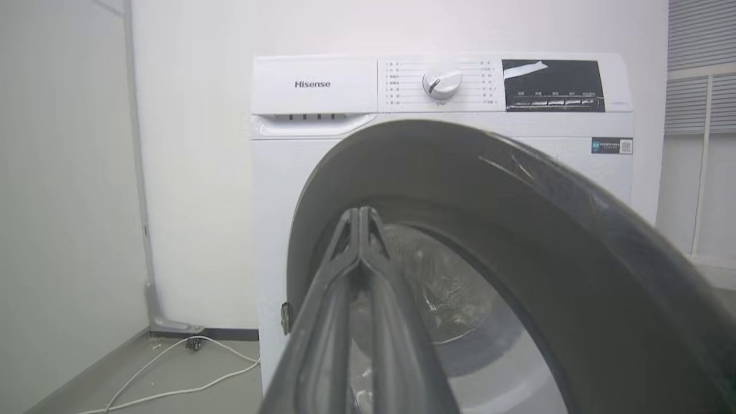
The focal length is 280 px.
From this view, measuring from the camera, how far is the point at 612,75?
44.1 cm

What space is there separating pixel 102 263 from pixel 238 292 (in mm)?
446

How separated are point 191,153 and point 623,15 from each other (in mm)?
1633

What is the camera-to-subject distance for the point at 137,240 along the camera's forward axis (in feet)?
3.371

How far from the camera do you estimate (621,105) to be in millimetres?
434

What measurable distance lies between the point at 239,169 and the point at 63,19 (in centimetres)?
64.0

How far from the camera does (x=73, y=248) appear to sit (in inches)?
31.22

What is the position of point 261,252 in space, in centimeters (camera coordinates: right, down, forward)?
(-17.2, 9.0, 46.1)

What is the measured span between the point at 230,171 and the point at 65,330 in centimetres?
67.2

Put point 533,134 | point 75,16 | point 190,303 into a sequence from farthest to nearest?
1. point 190,303
2. point 75,16
3. point 533,134

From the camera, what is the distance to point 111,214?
0.920m

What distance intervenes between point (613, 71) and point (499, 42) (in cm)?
62.4

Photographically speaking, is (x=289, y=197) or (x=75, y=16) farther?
(x=75, y=16)

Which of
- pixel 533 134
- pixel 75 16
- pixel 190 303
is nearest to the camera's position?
pixel 533 134

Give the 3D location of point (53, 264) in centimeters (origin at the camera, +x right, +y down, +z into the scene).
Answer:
(-87.2, 18.7, 73.7)

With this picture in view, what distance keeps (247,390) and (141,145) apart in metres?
0.941

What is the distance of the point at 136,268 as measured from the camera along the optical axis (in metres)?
1.025

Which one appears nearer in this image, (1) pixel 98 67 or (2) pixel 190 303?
(1) pixel 98 67

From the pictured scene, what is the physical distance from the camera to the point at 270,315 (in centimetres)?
46.8

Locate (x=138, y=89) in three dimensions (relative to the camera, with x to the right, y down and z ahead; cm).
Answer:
(-83.4, -39.7, 100.0)

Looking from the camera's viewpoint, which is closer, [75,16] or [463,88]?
[463,88]

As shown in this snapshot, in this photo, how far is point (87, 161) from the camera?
0.834 meters

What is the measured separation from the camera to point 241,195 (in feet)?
3.403
